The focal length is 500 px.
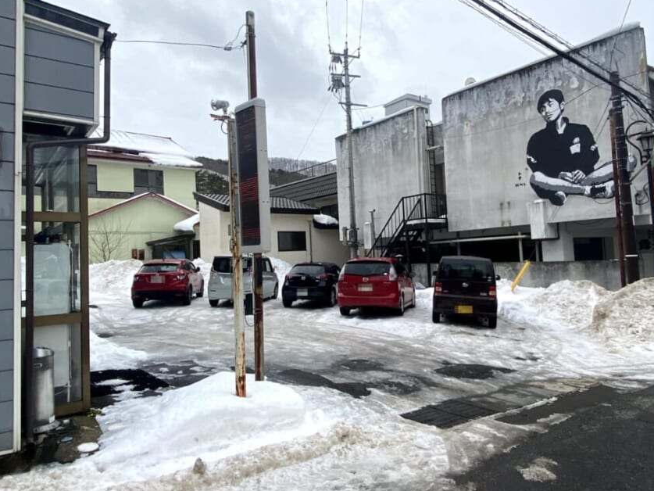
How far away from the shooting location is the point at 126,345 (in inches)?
415

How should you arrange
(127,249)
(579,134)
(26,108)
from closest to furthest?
(26,108) < (579,134) < (127,249)

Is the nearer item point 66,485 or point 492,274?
point 66,485

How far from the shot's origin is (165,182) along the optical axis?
36581 mm

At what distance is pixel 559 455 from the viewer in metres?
4.50

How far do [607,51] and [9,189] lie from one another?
17.4 m

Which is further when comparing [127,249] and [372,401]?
[127,249]

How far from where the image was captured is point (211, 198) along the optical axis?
25.2m

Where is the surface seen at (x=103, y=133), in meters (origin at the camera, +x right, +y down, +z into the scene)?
(-2.39, -1.20, 5.48)

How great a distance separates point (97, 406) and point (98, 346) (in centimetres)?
426

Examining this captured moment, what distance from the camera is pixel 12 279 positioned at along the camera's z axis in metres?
4.66

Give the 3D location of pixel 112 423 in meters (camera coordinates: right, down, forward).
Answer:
(-2.21, 1.83, 5.36)

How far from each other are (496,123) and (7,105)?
1775cm

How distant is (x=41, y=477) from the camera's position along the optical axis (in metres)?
4.13

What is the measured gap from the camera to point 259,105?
18.1 ft

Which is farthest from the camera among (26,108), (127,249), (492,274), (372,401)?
(127,249)

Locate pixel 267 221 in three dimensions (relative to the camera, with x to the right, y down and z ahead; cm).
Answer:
(-63, -26, 537)

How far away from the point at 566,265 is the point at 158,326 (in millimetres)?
13286

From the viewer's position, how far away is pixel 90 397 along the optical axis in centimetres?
601

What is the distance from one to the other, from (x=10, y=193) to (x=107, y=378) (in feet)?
11.9

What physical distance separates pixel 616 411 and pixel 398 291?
7.83m

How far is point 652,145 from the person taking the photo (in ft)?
42.8

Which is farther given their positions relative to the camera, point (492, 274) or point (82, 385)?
point (492, 274)
